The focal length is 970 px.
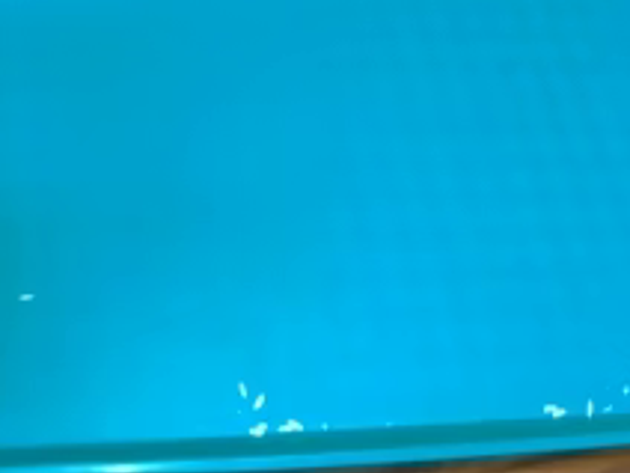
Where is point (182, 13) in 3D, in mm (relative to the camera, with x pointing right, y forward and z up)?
(-63, 451, 104)

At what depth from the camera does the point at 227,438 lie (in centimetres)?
36.6

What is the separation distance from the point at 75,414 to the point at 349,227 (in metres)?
0.144

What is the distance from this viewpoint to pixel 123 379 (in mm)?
366

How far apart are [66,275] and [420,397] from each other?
0.491 ft

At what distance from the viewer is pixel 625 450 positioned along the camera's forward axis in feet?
1.375

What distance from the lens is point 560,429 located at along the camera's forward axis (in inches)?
16.02

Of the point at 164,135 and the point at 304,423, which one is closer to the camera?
the point at 304,423

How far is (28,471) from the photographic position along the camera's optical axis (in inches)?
12.81

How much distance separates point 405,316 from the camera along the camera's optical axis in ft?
1.361

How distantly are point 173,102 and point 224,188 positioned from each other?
1.85 inches

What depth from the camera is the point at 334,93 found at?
45.5cm

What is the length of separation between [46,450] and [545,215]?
24.5 centimetres

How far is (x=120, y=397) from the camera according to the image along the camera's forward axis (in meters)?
0.362

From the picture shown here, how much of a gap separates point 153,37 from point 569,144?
0.199 meters

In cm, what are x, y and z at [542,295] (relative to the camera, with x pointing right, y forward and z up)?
(9.4, 43.8, -2.6)

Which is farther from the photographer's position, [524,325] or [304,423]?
[524,325]

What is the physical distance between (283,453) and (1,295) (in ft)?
0.408

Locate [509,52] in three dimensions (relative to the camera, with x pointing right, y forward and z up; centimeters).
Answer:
(9.1, 49.6, 8.9)

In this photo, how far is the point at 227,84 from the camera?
0.440 m
